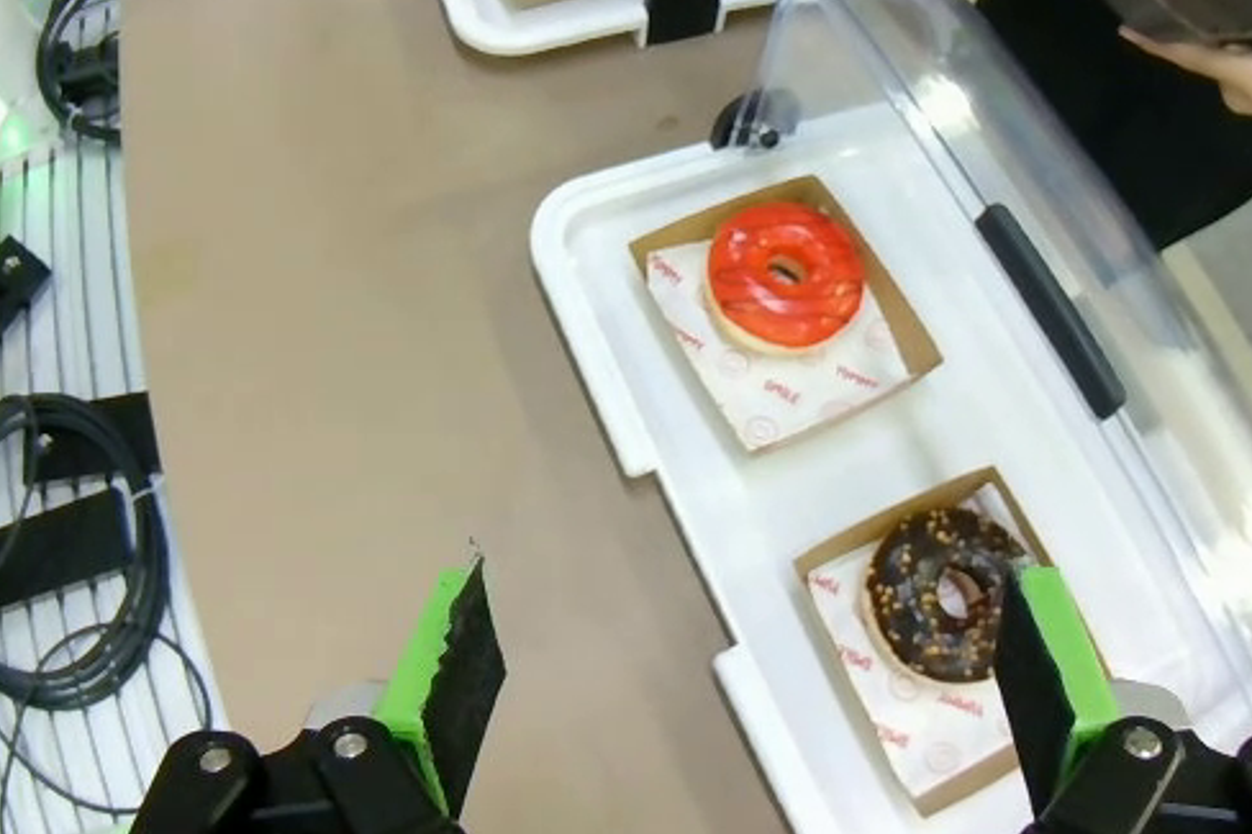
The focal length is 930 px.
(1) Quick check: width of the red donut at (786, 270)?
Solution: about 87 mm
